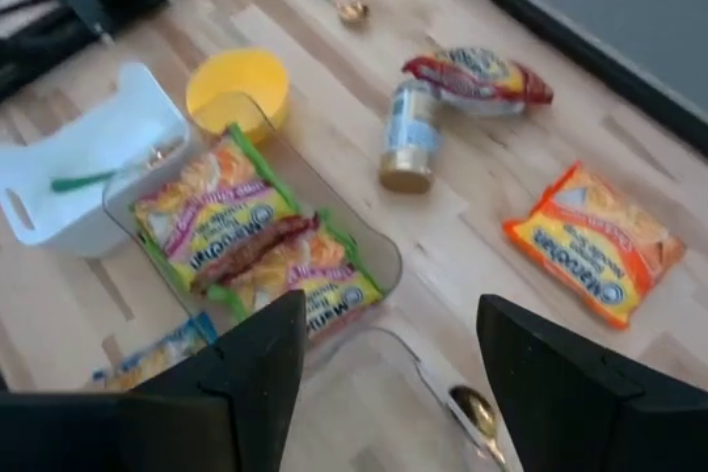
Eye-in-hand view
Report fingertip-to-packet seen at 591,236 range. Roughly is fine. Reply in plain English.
Right now, the packet seen at 591,236 is 37 centimetres from the gripper tips.
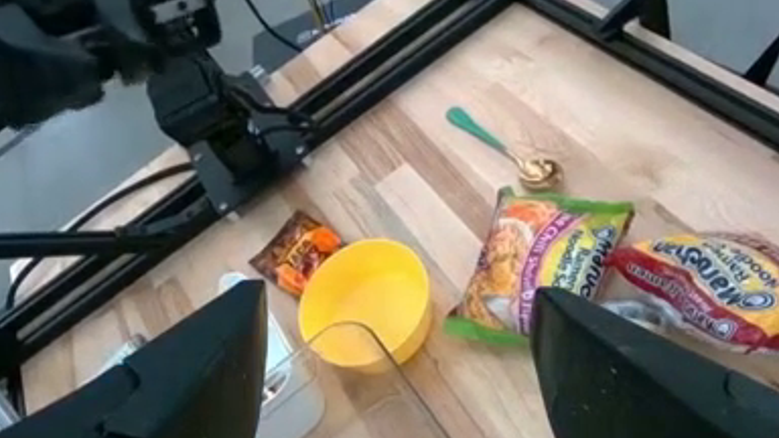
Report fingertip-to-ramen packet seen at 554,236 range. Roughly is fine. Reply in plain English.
Right now, the ramen packet seen at 554,236 is 44 centimetres from the gripper tips.
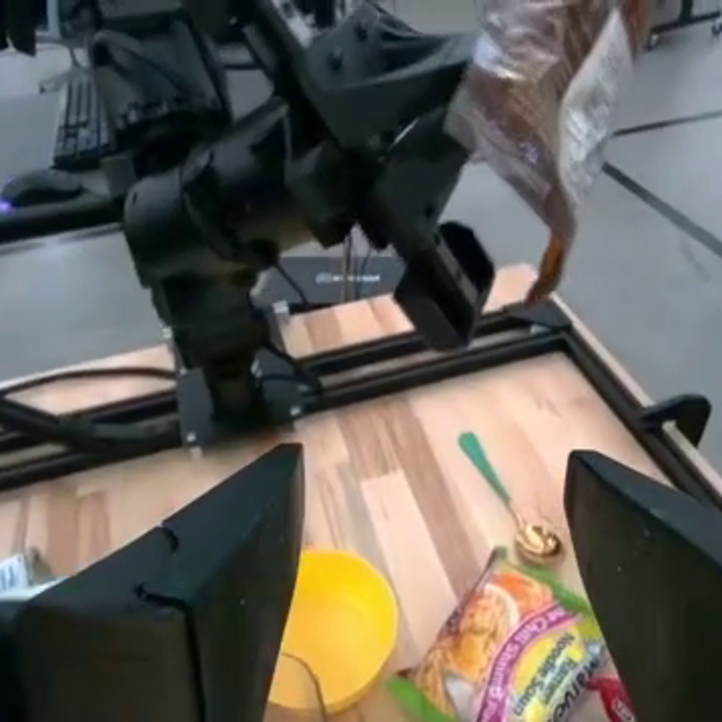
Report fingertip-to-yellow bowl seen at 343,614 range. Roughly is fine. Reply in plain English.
Right now, the yellow bowl seen at 343,614 is 42 centimetres from the gripper tips.
